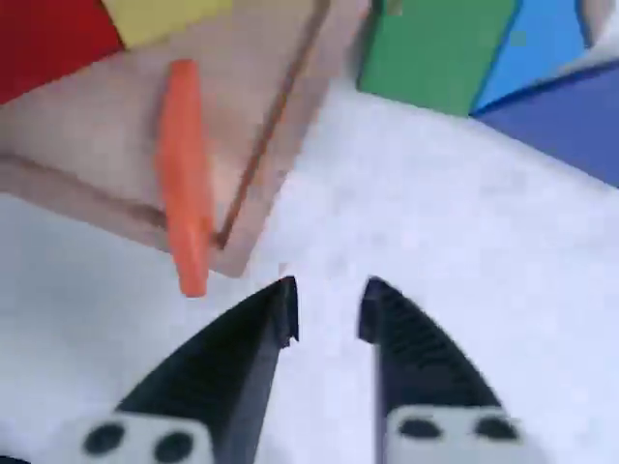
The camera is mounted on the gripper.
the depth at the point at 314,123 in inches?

6.0

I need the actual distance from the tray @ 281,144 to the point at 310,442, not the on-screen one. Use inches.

6.3

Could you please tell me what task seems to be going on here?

The gripper seems to be working on a puzzle, placing colored shapes into a wooden tray.

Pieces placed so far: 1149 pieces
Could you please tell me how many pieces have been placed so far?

So far, 1149 pieces have been placed.

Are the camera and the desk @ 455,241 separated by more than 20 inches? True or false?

false

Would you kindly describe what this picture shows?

A dark two-fingered gripper is above a white surface, with a wooden tray holding some colored pieces and more green and blue pieces lying nearby.

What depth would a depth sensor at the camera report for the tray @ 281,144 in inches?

6.1

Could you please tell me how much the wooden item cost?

Sorry, I can't tell its price from a photo.

